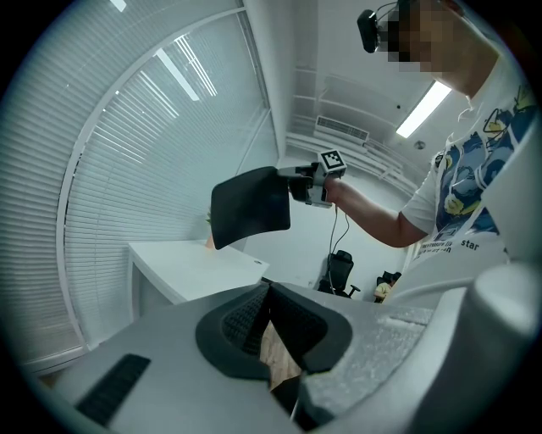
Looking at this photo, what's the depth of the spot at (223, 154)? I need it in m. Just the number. 0.983
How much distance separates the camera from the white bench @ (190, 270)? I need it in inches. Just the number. 21.4
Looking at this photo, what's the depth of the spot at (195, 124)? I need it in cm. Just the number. 61.3
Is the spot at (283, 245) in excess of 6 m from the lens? No.
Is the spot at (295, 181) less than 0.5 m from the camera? Yes.
